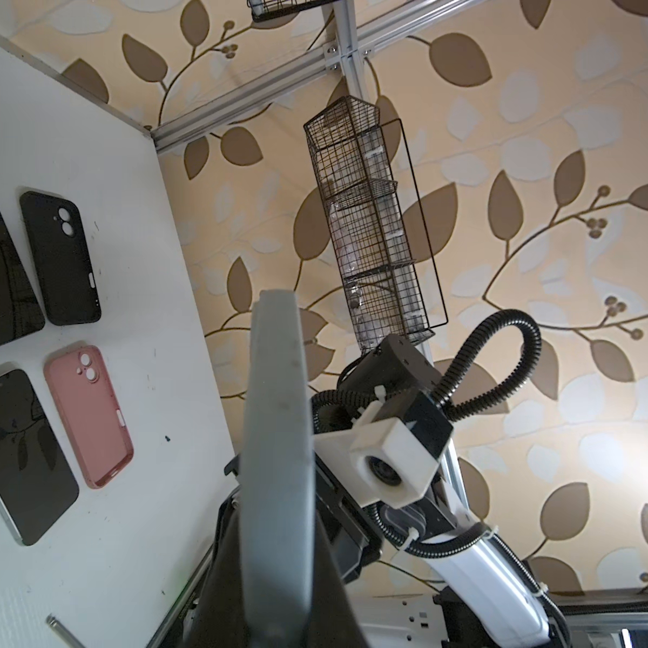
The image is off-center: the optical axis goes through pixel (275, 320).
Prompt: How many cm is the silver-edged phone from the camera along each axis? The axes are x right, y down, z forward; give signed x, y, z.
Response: (-24.7, 11.5, 34.0)

